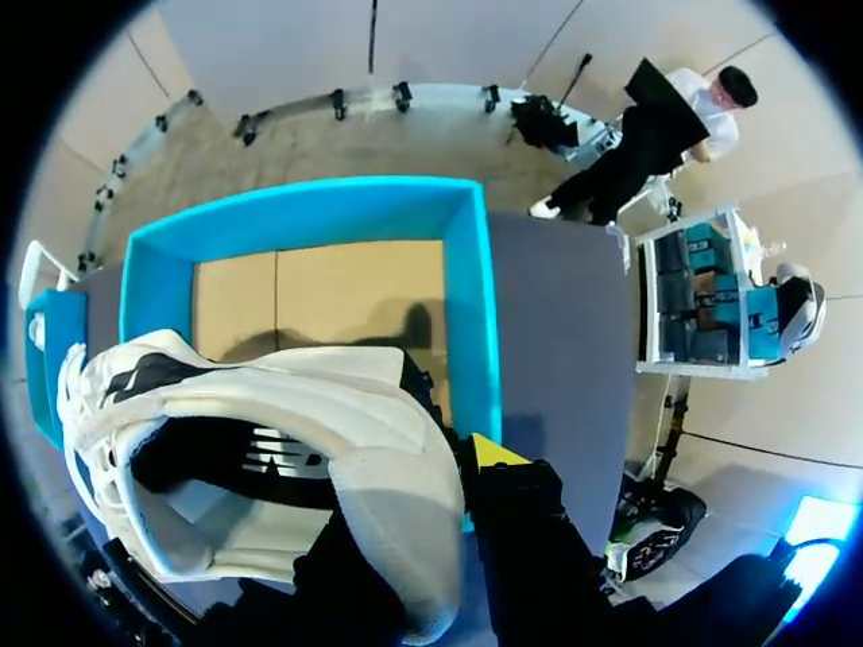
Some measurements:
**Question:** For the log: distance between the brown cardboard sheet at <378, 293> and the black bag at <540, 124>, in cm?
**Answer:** approx 150.5 cm

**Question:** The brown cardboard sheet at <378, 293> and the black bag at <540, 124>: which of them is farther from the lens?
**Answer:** The black bag is the farther one.

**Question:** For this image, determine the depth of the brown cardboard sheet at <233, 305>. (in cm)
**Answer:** Looks like 28.2 cm.

